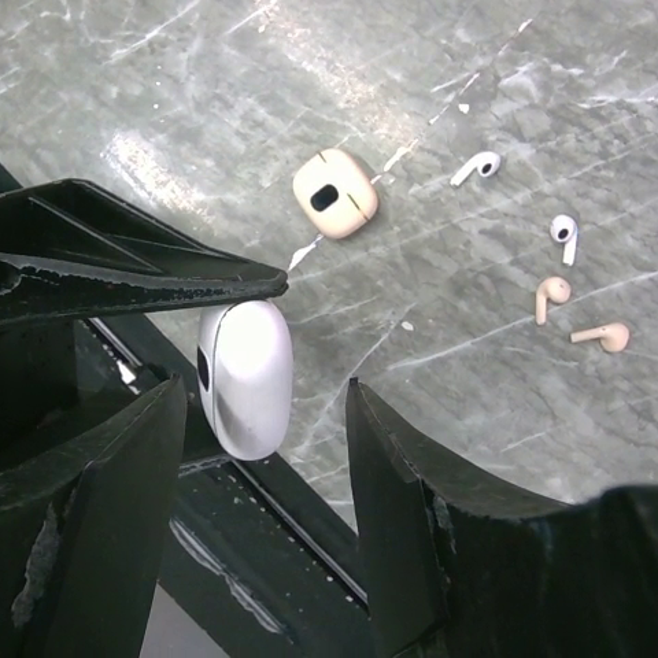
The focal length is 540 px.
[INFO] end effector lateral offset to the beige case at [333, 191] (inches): right by 1.4
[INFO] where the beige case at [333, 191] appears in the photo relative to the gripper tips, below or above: above
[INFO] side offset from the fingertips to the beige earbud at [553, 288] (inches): right by 6.8
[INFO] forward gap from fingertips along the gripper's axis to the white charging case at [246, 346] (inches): 0.6
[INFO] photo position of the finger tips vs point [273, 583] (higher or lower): higher
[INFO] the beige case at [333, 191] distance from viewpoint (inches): 13.3
